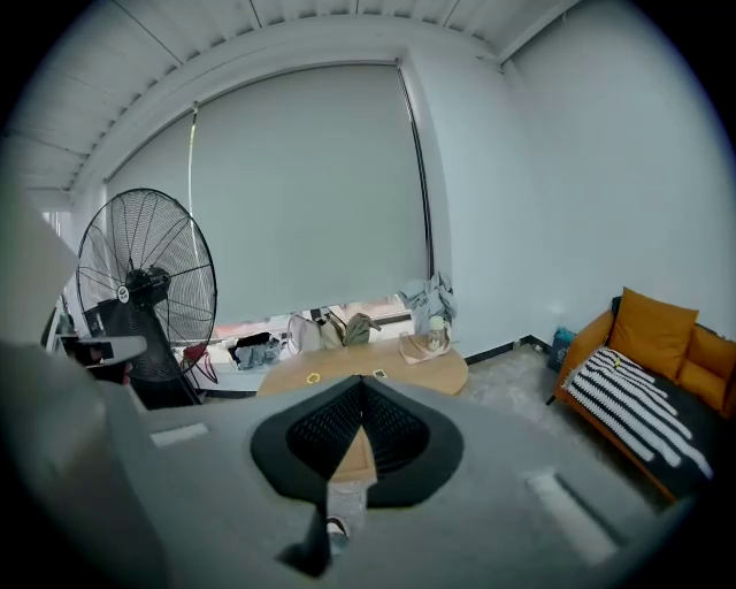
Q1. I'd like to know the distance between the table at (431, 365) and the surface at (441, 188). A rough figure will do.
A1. 1.01 m

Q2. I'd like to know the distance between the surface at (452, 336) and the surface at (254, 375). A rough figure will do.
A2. 1.45 m

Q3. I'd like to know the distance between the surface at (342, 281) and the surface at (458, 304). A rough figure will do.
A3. 0.80 m

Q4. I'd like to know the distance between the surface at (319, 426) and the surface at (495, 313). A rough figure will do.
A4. 1.47 m

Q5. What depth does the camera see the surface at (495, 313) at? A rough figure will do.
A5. 1.13 m

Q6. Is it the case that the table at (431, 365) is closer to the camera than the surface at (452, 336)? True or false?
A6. True

